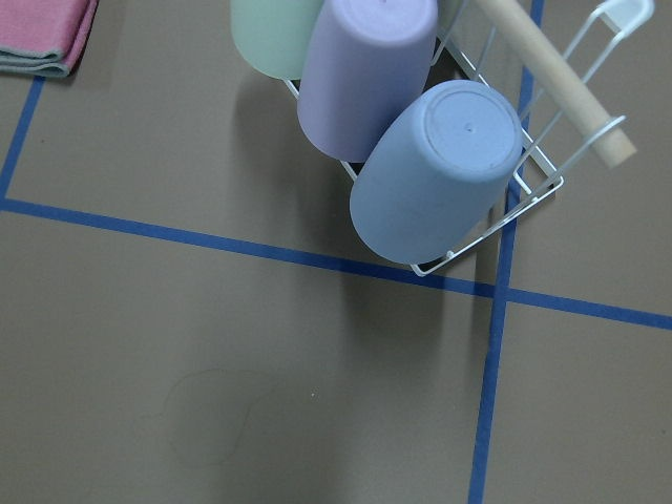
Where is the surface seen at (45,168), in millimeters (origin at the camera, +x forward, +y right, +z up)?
(390, -234, 66)

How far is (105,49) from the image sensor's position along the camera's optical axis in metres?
0.410

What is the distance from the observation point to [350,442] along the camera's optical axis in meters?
0.347

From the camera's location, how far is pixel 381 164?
0.847 feet

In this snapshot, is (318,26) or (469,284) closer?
(318,26)

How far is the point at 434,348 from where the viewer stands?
14.11 inches

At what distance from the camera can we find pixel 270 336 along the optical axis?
36.2 cm

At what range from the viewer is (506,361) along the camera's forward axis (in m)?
0.356

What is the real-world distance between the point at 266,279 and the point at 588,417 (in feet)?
0.838

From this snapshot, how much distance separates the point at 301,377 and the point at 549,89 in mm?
247

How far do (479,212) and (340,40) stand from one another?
0.114m

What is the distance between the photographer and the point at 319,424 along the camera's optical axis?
1.145 feet

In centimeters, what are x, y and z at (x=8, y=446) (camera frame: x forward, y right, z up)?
(34.9, -23.7, -14.2)

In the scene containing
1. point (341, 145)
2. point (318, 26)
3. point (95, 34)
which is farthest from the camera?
point (95, 34)

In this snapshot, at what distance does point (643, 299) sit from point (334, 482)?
265 mm

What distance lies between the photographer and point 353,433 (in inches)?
13.69

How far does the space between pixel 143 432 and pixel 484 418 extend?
0.246 metres

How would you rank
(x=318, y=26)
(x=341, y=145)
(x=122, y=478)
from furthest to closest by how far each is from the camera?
(x=122, y=478), (x=341, y=145), (x=318, y=26)

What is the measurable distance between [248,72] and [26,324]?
0.263m

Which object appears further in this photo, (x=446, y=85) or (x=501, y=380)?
(x=501, y=380)

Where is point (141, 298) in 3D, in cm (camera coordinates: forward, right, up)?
(36.8, -14.8, -3.7)

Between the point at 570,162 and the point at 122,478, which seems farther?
the point at 122,478

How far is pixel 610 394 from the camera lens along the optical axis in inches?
13.78
